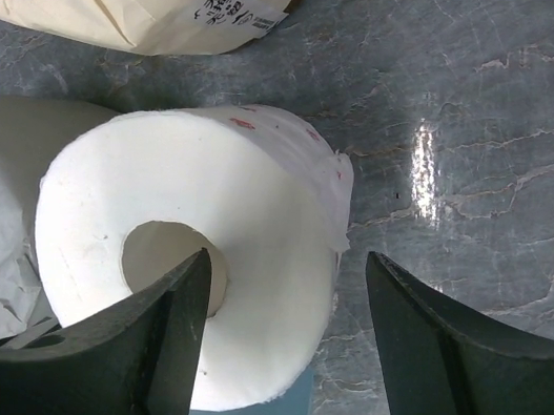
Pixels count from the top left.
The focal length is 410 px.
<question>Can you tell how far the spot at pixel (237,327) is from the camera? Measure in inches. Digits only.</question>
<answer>5.5</answer>
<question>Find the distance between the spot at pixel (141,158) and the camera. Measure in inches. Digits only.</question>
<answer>5.2</answer>
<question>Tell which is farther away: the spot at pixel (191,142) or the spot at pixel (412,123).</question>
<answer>spot at pixel (412,123)</answer>
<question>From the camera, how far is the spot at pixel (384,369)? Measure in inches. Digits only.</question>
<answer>4.7</answer>
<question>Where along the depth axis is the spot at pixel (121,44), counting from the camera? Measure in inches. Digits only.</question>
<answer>5.2</answer>
